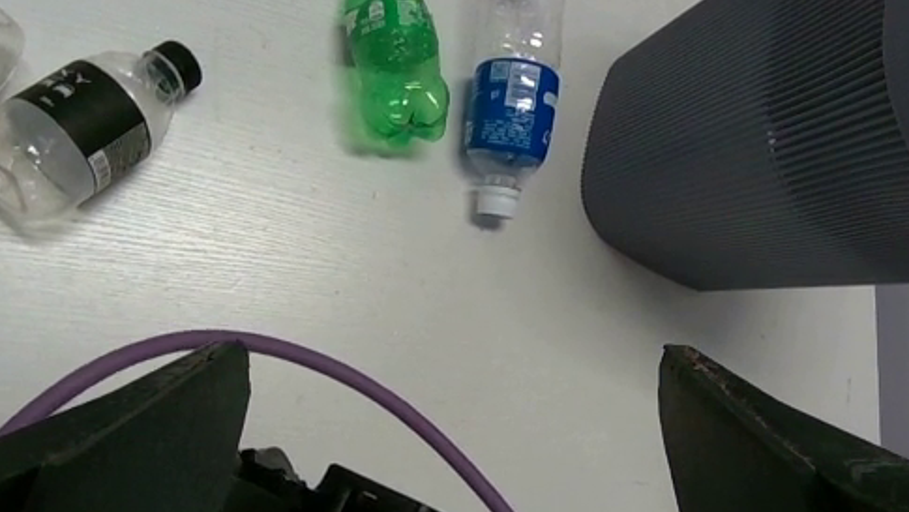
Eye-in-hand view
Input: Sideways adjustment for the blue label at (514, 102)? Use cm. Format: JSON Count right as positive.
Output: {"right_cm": 3.0}
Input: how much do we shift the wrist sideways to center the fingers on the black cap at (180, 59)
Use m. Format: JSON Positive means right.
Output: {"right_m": -0.176}
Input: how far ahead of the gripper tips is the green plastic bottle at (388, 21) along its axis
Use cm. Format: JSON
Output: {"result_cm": 36.0}
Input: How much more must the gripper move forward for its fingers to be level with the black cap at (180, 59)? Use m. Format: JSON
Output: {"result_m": 0.298}
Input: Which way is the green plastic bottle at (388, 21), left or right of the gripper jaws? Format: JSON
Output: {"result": "left"}
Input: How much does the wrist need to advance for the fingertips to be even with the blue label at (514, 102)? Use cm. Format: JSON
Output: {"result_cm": 35.3}
